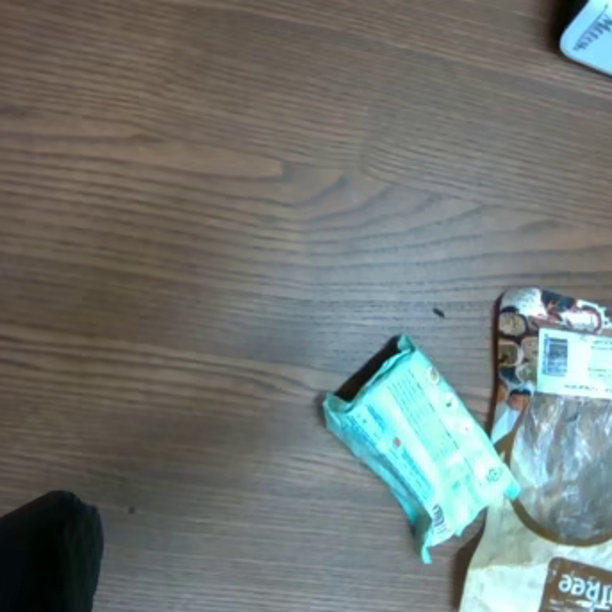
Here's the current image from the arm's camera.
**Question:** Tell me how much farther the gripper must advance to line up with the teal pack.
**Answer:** Close to 20.6 centimetres.

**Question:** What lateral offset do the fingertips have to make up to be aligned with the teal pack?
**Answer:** Something like 2.3 centimetres right.

